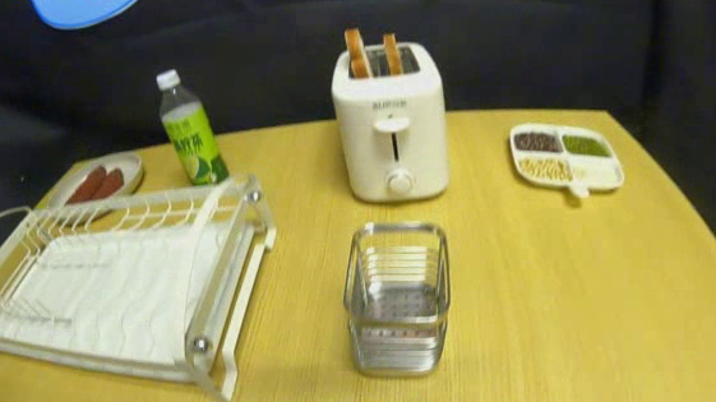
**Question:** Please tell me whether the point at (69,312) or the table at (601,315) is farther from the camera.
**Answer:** the point at (69,312)

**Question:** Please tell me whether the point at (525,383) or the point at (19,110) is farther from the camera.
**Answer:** the point at (19,110)

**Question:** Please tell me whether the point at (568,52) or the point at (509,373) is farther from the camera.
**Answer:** the point at (568,52)

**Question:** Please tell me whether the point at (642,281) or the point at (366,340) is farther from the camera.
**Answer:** the point at (642,281)

